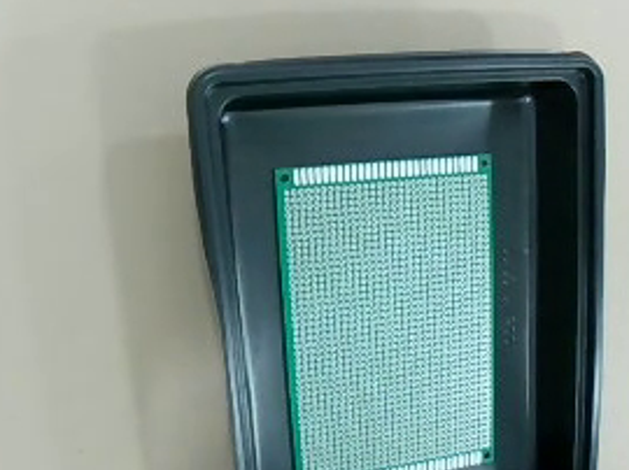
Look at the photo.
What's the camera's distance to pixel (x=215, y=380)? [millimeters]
282mm
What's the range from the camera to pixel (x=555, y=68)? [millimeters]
266mm
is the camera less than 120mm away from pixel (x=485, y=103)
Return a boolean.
false
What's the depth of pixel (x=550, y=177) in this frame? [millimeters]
292mm
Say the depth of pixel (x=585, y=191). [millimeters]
279mm
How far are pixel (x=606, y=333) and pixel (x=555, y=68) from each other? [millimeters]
119mm
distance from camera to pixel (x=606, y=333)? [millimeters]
327mm
